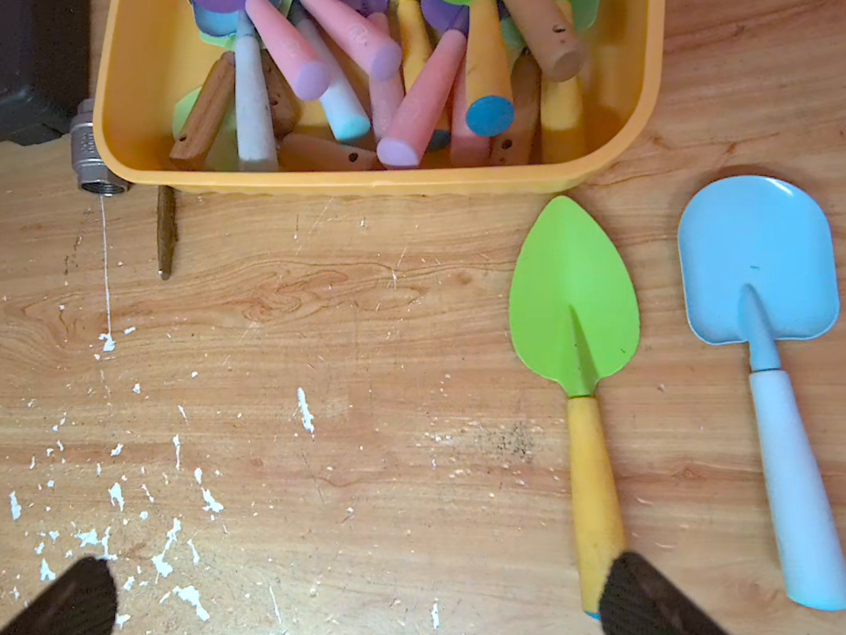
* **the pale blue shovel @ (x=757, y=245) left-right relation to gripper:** right
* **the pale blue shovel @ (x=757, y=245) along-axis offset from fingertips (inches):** 8.1
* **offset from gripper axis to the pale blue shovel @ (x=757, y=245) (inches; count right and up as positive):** 8.5, -1.0
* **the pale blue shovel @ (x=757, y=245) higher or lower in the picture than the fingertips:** higher
